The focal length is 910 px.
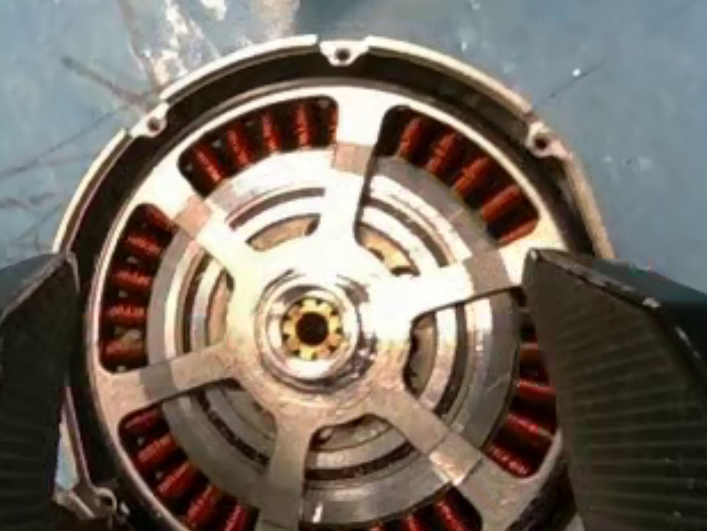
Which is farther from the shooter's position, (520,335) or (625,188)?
(625,188)

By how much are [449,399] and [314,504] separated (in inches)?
1.03

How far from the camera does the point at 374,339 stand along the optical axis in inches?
5.51

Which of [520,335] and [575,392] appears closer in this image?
[575,392]

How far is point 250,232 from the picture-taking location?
145 millimetres

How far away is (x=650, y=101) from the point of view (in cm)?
16.6

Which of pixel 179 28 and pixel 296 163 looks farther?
pixel 179 28

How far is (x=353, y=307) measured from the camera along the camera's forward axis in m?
0.140

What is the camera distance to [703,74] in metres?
0.165

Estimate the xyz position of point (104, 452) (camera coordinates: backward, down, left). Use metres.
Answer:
(-0.144, 0.030, 0.040)

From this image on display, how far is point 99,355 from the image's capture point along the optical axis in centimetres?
14.5

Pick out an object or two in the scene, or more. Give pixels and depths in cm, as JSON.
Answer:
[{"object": "spoked rotor", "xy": [323, 337], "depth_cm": 14.1}]

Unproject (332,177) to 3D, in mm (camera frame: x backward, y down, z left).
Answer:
(-144, -14, 3)

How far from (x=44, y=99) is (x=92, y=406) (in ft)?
0.257

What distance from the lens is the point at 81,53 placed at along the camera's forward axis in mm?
190

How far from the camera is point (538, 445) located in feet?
0.445

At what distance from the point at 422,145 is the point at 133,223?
0.049 metres

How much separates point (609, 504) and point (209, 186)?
0.081m
